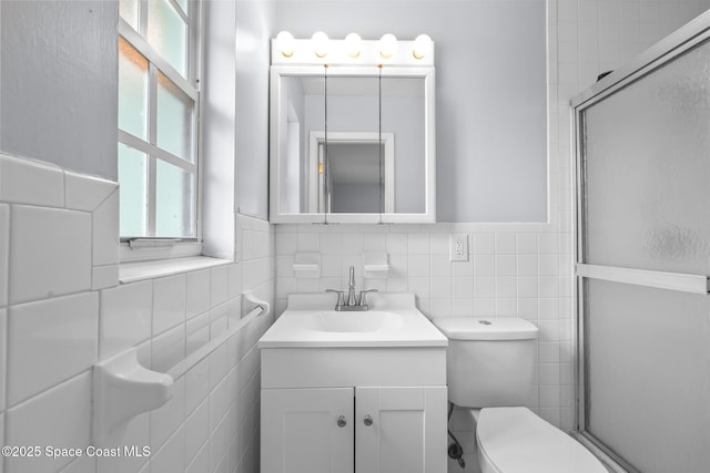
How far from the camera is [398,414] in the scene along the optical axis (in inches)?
42.0

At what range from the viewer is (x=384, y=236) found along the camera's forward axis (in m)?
1.57

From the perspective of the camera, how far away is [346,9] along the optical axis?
1.60 metres

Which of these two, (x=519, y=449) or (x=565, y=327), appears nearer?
(x=519, y=449)

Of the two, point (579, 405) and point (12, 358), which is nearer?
point (12, 358)

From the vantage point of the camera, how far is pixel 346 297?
1.56 meters

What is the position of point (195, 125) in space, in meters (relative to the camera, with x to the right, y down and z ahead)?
(-0.47, -0.33, 1.02)

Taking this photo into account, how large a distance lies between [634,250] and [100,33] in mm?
1667

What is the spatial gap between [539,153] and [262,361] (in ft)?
4.93

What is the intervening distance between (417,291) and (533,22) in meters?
1.39

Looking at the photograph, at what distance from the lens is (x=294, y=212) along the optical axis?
4.99 ft

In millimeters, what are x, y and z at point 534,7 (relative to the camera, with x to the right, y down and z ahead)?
(852, -1092, 1629)

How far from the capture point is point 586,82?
5.36 feet

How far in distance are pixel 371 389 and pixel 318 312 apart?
47 cm

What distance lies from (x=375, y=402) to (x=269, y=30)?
153cm

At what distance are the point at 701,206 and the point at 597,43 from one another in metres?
1.03

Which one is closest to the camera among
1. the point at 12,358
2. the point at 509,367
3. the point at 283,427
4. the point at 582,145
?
the point at 12,358

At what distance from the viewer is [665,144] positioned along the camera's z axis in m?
1.16

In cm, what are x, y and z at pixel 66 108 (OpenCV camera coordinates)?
(-34, -15, 41)

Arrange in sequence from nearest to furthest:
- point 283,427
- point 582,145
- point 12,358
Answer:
point 12,358, point 283,427, point 582,145

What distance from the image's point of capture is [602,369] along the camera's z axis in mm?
1467

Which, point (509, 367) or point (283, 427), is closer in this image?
point (283, 427)

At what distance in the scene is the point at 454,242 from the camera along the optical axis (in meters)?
1.58
